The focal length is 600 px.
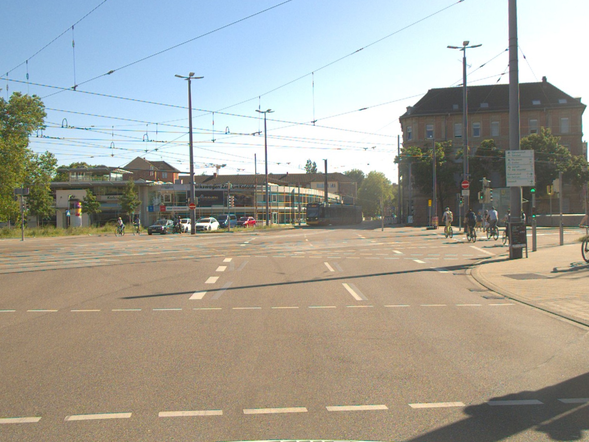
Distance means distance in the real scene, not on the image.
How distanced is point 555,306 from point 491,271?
6451 millimetres

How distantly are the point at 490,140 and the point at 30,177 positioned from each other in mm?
59588

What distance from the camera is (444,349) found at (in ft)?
24.1

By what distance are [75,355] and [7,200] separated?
251 ft

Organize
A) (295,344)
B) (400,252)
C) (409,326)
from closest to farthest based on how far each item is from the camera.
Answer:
(295,344)
(409,326)
(400,252)

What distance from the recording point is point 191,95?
179 ft

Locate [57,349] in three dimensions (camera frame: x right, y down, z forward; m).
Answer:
(-2.86, 1.47, 7.22)

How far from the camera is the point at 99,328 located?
853cm

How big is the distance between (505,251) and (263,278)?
14.3m

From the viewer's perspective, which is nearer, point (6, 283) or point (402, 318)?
point (402, 318)

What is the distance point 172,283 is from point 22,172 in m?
64.7

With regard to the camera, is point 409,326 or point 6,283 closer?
point 409,326

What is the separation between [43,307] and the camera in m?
10.6

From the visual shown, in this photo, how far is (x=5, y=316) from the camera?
9557mm

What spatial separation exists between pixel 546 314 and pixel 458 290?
3.37 m

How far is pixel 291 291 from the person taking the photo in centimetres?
1309

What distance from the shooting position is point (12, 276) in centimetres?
1583

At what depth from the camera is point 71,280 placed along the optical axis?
15.1 metres

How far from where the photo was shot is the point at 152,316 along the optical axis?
9.86 m

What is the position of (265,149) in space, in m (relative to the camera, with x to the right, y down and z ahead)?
(-3.63, -8.67, 76.14)

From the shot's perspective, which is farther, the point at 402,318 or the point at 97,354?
the point at 402,318

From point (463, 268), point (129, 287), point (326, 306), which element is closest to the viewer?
point (326, 306)

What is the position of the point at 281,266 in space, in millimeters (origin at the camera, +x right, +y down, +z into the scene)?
(-403, 1380, 19135)
